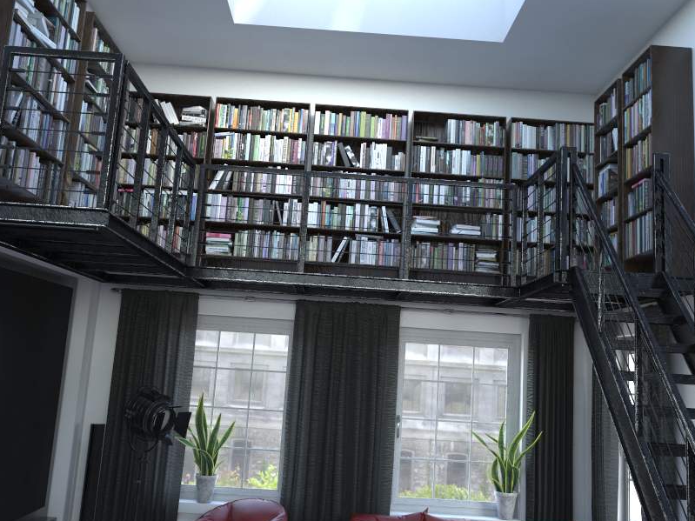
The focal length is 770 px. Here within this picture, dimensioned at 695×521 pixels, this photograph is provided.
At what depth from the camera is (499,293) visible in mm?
6107

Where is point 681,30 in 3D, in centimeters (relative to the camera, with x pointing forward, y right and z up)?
(546, 242, 166)

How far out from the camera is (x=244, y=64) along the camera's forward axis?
713 centimetres

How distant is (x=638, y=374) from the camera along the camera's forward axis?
3822mm

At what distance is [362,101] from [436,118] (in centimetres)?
73

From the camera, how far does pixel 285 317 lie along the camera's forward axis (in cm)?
698

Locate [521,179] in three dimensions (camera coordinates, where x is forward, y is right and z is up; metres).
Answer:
(6.89, 1.57, 0.73)

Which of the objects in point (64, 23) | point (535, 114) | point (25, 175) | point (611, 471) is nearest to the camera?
point (25, 175)

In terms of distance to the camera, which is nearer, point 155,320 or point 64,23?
point 64,23

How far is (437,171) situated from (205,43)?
2345 millimetres

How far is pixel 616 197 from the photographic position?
5944 millimetres

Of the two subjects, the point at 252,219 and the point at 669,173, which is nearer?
the point at 669,173

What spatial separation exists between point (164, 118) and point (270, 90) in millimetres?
2405

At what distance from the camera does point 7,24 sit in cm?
407

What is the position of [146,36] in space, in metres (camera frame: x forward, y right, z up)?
(6.64, -1.75, 1.95)

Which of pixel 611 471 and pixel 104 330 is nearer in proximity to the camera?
pixel 611 471

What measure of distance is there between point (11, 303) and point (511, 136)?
435 centimetres

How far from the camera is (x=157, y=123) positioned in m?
6.92

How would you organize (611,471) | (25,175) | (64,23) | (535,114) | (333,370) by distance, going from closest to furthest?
(25,175) → (64,23) → (611,471) → (333,370) → (535,114)

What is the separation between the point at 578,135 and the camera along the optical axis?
6989 millimetres

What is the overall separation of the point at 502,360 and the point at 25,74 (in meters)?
4.69

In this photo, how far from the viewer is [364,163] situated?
6.92 m

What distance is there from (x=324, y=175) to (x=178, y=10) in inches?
69.2
